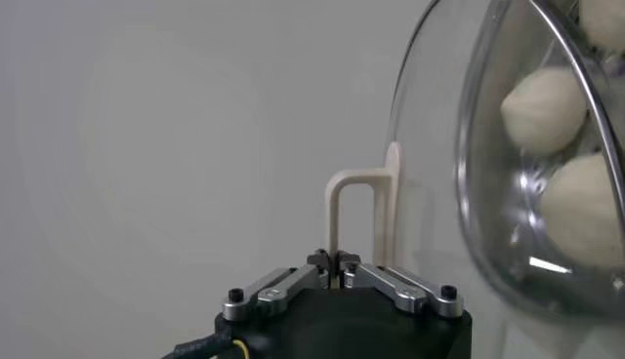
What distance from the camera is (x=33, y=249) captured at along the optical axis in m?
0.602

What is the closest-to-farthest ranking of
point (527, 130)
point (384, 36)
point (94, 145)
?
point (527, 130), point (384, 36), point (94, 145)

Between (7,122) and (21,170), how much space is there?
8.7cm

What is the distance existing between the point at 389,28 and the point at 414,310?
1.636 ft

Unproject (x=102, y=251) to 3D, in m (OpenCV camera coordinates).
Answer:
(-0.403, 0.130, 0.600)

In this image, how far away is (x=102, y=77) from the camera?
0.562 metres

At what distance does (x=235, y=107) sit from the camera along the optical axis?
22.04 inches

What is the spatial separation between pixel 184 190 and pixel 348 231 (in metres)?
0.306

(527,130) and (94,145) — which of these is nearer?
(527,130)

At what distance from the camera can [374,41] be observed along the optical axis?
1.750 ft

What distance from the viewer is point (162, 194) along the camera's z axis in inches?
22.98

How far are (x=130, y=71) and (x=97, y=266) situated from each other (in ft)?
1.211

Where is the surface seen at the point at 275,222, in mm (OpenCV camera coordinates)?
(-72, 73, 581)

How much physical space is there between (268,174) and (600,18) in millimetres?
461

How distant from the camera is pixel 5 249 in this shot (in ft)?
1.979

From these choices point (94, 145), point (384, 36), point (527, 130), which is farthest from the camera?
point (94, 145)

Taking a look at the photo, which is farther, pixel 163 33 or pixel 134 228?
pixel 134 228

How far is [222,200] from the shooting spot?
581 millimetres

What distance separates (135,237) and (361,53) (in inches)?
20.74

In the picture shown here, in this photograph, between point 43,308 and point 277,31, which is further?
point 43,308

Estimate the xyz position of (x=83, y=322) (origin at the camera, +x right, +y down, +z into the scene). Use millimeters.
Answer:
(-454, 273, 620)

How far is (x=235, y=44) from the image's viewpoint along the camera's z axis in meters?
0.547

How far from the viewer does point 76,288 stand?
0.611 metres
